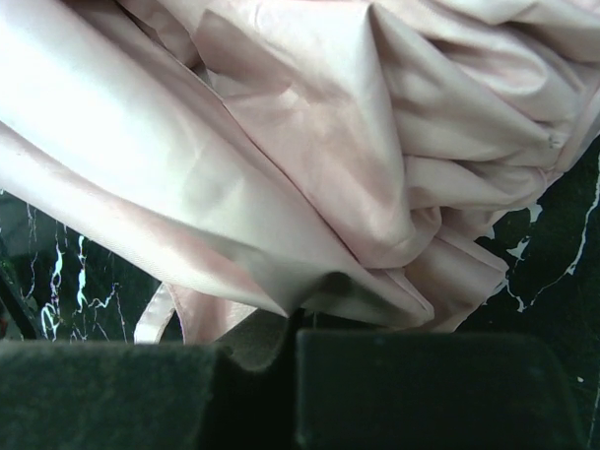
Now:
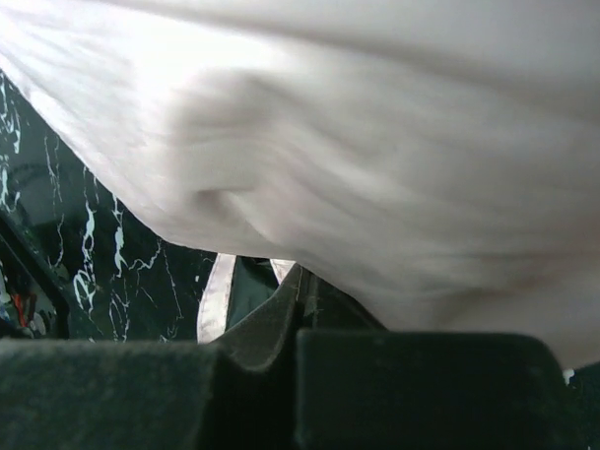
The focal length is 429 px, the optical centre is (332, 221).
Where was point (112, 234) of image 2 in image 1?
[76, 275]
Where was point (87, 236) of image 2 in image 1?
[55, 274]
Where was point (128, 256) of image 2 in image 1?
[88, 295]
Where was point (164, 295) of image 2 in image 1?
[115, 332]
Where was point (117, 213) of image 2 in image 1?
[82, 257]
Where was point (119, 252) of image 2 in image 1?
[81, 291]
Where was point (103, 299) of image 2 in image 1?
[65, 331]
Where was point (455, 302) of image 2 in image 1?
hidden
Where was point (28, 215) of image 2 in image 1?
[6, 248]
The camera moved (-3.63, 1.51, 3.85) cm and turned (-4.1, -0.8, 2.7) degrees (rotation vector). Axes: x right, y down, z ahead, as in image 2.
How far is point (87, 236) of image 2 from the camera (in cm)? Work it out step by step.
Same point in image 1: (55, 274)
Lens distortion: small
With the camera's turn undone = (55, 274) rotated by (4.1, 0.8, -2.7) degrees = (67, 255)
Parallax in x = 67 - 87 = -20 px
Pixels from centre = 67 - 332 = -265 px
Depth = (focal length * move right - pixels from centre * move ahead) / parallax = (429 * (-3.63) - (-265) * 3.85) / (-20) = (-1557.27 - (-1020.25)) / (-20) = -537.02 / (-20) = 26.9 cm
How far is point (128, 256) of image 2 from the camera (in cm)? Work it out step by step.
Same point in image 1: (88, 295)
Lens distortion: small
With the camera's turn undone = (88, 295) rotated by (4.1, 0.8, -2.7) degrees = (101, 274)
Parallax in x = 101 - 128 = -27 px
Pixels from centre = 101 - 332 = -231 px
Depth = (focal length * move right - pixels from centre * move ahead) / parallax = (429 * (-3.63) - (-231) * 3.85) / (-27) = (-1557.27 - (-889.35)) / (-27) = -667.92 / (-27) = 24.7 cm
